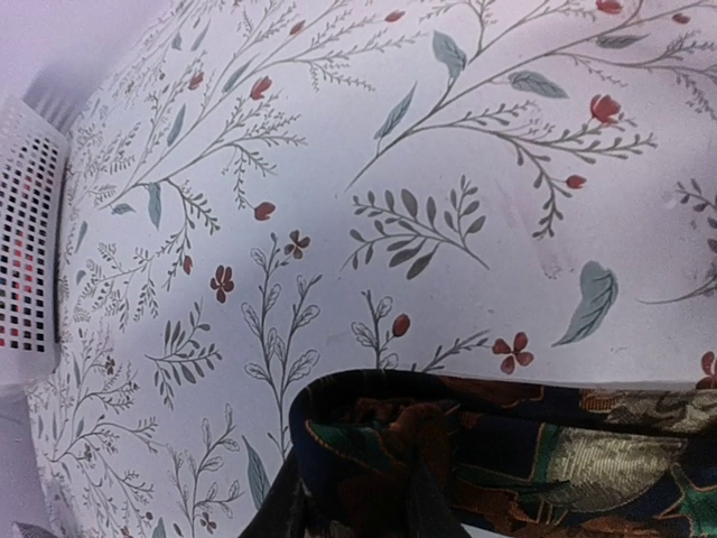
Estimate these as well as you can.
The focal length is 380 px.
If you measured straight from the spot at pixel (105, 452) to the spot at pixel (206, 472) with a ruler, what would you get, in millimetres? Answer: That's roughly 121 mm.
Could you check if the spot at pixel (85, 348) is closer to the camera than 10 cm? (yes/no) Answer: no
